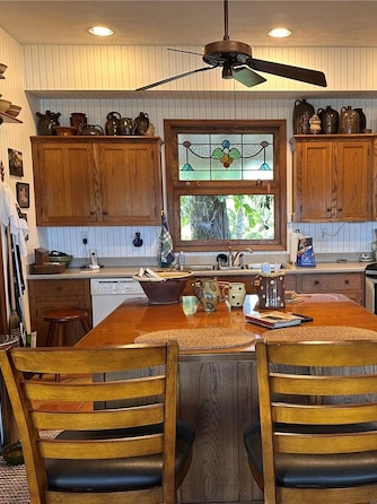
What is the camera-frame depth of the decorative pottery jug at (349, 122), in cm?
432.8
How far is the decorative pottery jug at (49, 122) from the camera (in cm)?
431.2
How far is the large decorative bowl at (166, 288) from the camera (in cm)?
250.4
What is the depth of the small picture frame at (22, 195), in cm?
401.2
